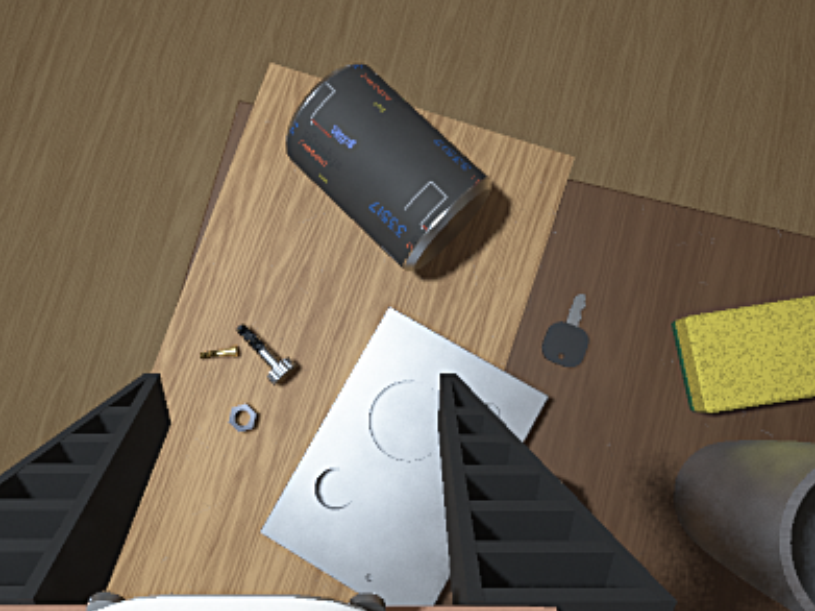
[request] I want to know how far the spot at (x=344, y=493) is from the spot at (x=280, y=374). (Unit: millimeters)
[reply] Around 84 mm.
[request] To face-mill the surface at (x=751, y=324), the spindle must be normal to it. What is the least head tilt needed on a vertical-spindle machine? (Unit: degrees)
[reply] Around 0 deg.
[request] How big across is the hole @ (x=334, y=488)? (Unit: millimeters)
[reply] Around 25 mm.
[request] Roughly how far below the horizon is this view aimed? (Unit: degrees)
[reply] Around 82 deg.
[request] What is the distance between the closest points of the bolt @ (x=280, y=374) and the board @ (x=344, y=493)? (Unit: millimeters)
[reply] Around 34 mm.
